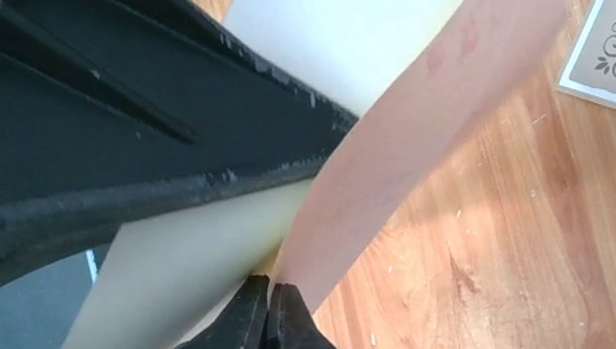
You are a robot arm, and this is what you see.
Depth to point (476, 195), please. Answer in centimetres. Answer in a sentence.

Measured from the camera, point (476, 195) is 31.1 cm away.

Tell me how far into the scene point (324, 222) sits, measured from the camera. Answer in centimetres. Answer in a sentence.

The z-distance from the camera to point (324, 222) is 13.8 cm.

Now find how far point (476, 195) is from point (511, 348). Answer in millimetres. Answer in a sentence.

Measured point to point, point (511, 348) and point (476, 195) are 84 mm apart.

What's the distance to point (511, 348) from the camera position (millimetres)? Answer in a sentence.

From the lens, point (511, 348) is about 302 mm away.

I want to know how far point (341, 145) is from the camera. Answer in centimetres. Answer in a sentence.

The camera sees point (341, 145) at a depth of 12.5 cm.

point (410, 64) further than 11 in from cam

no

